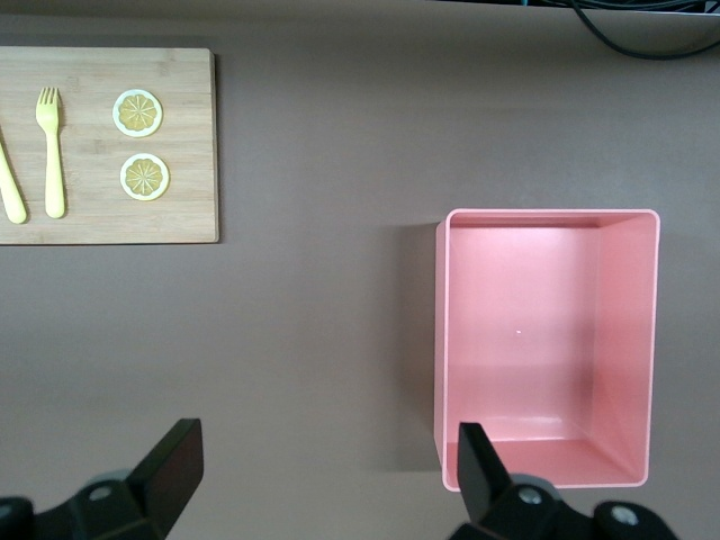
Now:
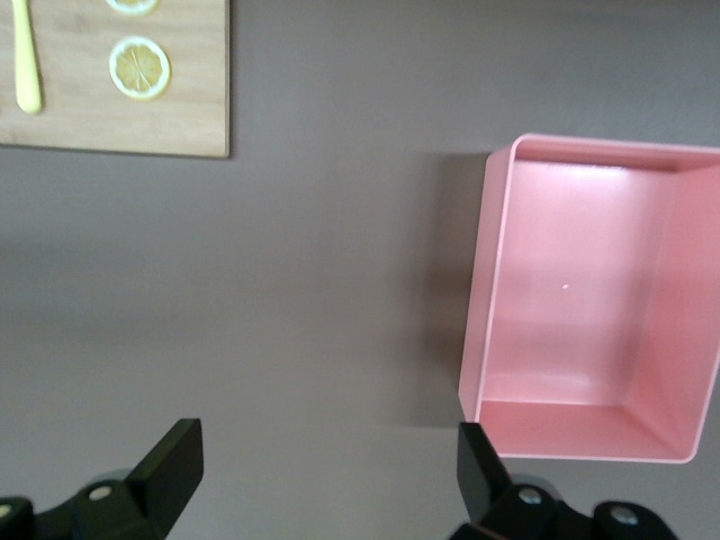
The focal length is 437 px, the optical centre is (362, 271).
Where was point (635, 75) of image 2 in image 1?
[551, 152]
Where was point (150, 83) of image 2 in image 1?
[152, 188]
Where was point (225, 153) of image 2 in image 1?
[215, 239]
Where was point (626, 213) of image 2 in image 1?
[562, 264]
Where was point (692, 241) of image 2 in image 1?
[618, 284]
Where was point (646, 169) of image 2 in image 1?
[573, 227]
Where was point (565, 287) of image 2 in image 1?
[518, 333]
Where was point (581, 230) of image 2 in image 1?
[525, 281]
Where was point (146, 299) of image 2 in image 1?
[150, 368]
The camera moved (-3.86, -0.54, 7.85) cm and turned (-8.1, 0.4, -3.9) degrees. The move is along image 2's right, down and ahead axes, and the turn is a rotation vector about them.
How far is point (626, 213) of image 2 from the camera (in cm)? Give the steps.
In image 1: (562, 264)
Lens distortion: small
Without the rotation = (562, 264) rotated by (8.1, -0.4, 3.9) degrees = (562, 216)
Shift in x = 562 - 626 = -64 px
Pixels from centre = 562 - 362 = 200 px
Depth = (focal length * move right - pixels from centre * move ahead) / shift = (437 * (-3.86) - 200 * 7.85) / (-64) = (-1686.82 - 1570) / (-64) = -3256.82 / (-64) = 50.9 cm
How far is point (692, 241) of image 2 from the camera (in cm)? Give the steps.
In image 1: (618, 284)
Lens distortion: small
Without the rotation = (618, 284) rotated by (8.1, -0.4, 3.9) degrees = (615, 239)
Shift in x = 615 - 692 = -77 px
Pixels from centre = 615 - 362 = 253 px
Depth = (focal length * move right - pixels from centre * move ahead) / shift = (437 * (-3.86) - 253 * 7.85) / (-77) = (-1686.82 - 1986.05) / (-77) = -3672.87 / (-77) = 47.7 cm
